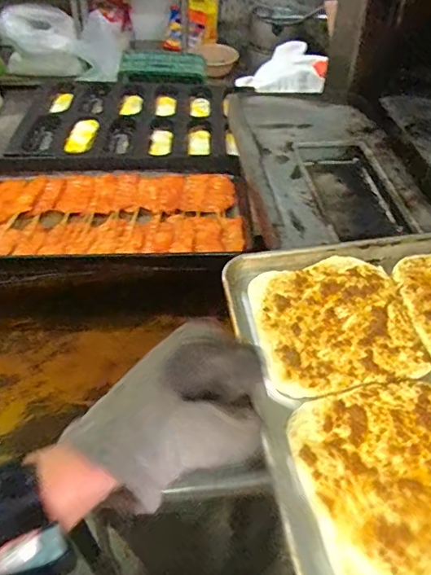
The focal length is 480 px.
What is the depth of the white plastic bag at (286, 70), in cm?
157.9
